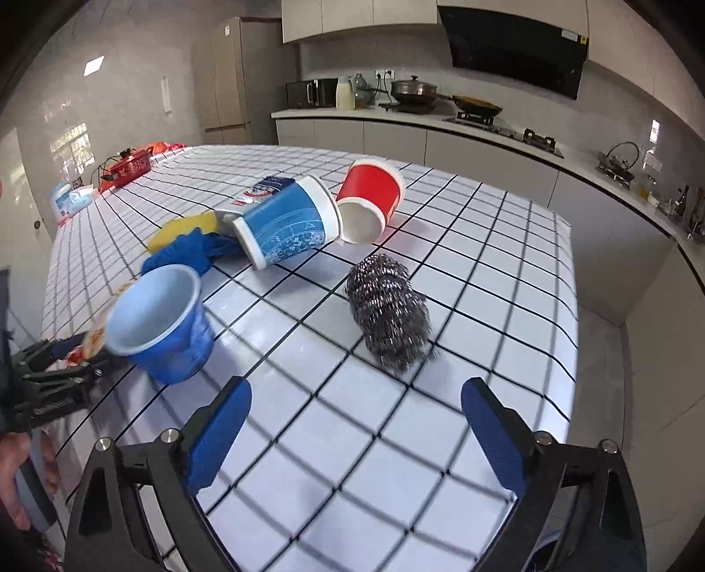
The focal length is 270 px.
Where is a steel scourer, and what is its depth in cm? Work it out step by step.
Position in the image: (388, 308)
Opposite edges: (365, 258), (414, 363)
Apparent span = √((414 − 365)² + (363 − 258)²) = 116 px
Real span ≈ 7.4 cm
Depth = focal length × real span / apparent span = 270 × 7.4 / 116 = 17.2 cm
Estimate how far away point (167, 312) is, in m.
0.174
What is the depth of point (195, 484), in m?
0.056
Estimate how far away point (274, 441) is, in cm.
13.4
